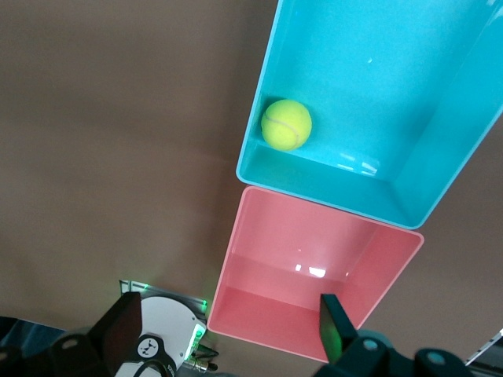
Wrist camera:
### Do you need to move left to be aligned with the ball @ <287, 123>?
No

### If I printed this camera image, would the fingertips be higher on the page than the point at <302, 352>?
Yes

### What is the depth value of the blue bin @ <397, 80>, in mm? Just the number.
388

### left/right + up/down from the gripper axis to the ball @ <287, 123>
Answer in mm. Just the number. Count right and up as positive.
(54, 116)

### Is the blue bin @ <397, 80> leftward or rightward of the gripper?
right

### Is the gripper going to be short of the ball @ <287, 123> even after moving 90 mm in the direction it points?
Yes

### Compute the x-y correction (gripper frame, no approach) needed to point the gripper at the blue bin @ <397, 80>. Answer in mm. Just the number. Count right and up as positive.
(198, 173)

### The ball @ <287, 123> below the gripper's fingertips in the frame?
No

